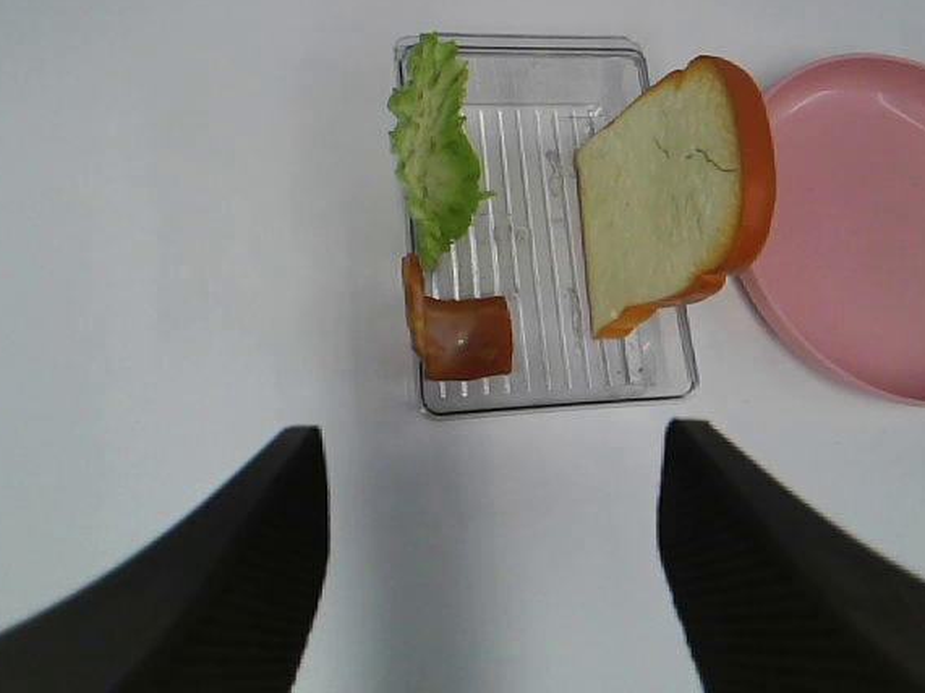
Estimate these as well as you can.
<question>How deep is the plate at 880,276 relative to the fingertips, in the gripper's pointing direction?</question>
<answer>~32.8 centimetres</answer>
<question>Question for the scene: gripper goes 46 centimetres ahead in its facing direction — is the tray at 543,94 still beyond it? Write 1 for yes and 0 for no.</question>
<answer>0</answer>
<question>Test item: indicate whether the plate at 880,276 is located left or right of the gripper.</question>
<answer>right</answer>
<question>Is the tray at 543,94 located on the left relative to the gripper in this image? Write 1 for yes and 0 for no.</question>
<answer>0</answer>
